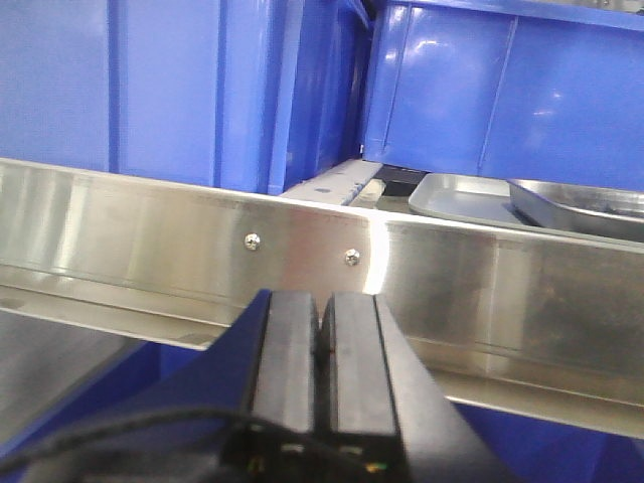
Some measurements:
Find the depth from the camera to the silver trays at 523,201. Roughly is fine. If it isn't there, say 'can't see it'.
approximately 40cm
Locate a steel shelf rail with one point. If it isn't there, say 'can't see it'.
152,236
